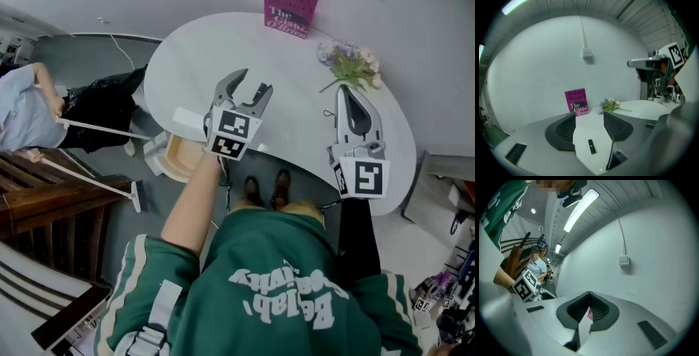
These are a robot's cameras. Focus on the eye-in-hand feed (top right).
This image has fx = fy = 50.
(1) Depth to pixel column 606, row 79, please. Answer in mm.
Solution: 548 millimeters.
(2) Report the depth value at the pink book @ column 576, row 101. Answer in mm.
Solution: 403 millimeters.
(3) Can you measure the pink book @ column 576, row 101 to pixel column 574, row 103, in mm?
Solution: 24 millimeters.
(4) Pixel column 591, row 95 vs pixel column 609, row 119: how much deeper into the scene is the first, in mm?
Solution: 449 millimeters.
